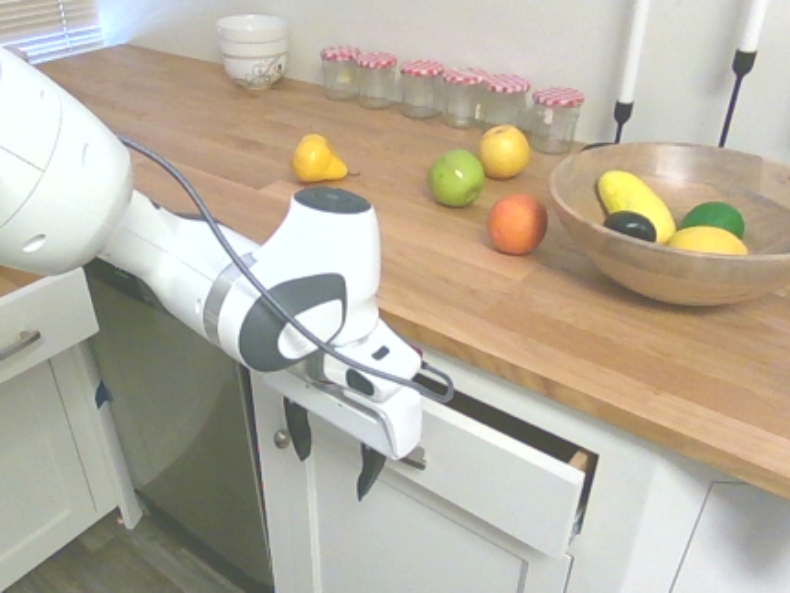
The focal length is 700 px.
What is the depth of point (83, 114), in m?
0.383
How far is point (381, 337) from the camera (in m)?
0.673
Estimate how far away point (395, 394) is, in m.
0.659
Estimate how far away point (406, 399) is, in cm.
66.2
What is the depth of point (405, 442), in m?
0.673
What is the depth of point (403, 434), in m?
0.666
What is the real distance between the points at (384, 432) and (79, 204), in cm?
39.5
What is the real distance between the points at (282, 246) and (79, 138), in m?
0.225
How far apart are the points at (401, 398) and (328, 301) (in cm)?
14.2
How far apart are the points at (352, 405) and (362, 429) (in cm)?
2.7
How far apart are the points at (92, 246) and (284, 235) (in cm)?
20.5
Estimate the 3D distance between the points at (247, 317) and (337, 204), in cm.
12.4
